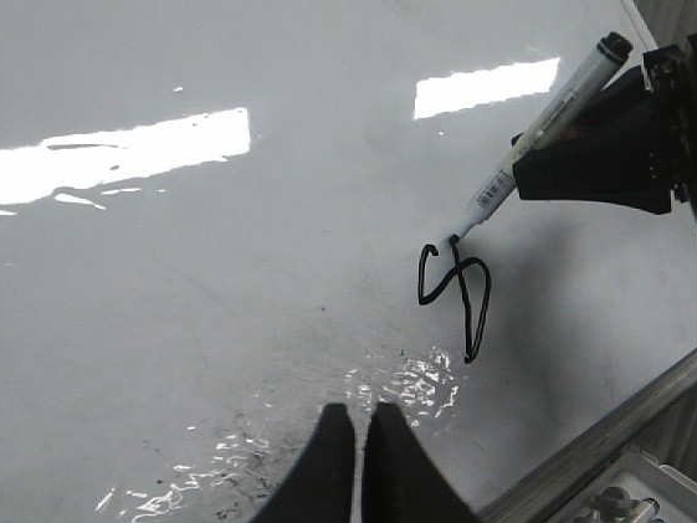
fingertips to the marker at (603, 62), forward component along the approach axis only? 196 mm
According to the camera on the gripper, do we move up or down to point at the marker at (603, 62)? up
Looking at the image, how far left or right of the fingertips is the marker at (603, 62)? right: 112 mm
